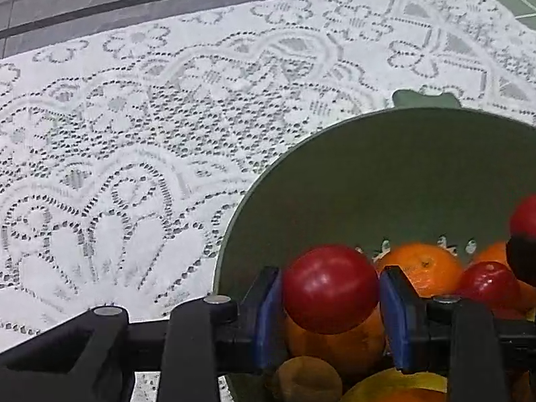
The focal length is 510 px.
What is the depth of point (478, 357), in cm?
7.9
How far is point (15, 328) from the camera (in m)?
0.211
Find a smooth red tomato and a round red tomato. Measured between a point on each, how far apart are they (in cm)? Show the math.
Smooth red tomato: at (489, 282), depth ≈ 20.1 cm
Round red tomato: at (332, 285), depth ≈ 14.2 cm
Gap in the image plane ≈ 6.7 cm
Depth gap = 20.1 - 14.2 = 5.9 cm
Total distance = √(gap in the image plane² + depth gap²) = √(6.7² + 5.9²) = 8.9 cm
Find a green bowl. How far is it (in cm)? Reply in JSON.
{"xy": [425, 173], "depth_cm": 24.9}
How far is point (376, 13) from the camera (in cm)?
47.4
